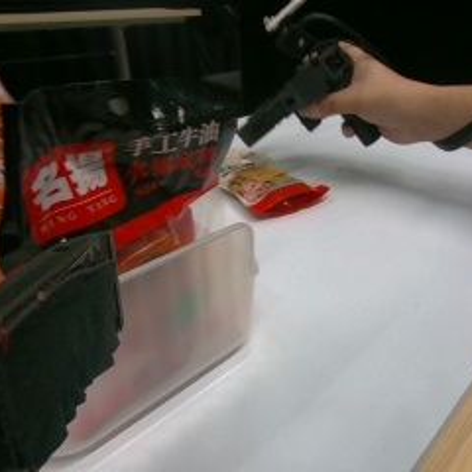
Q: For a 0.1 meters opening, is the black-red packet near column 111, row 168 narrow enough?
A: yes
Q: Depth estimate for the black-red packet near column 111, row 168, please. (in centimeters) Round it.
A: 17 centimeters
